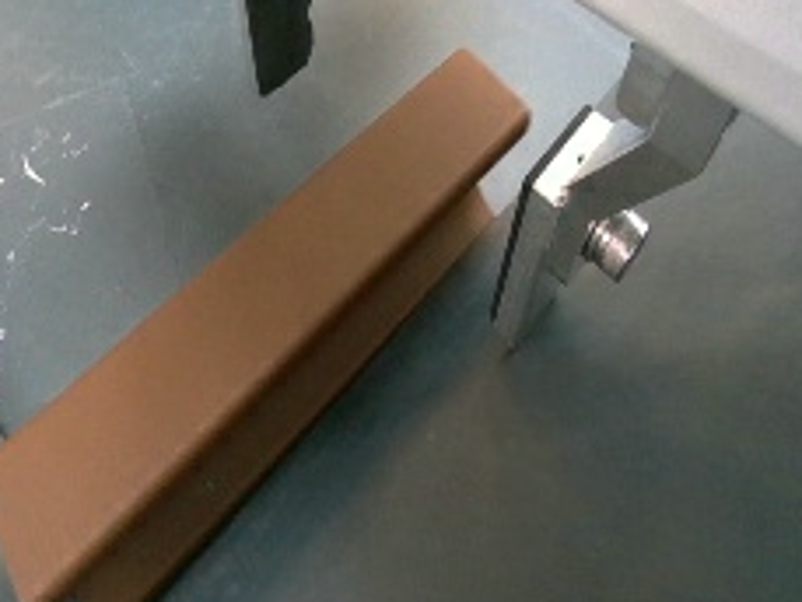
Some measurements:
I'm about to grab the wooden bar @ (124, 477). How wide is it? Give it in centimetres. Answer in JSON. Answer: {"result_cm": 4.5}
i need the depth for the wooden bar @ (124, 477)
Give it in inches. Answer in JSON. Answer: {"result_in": 4.6}
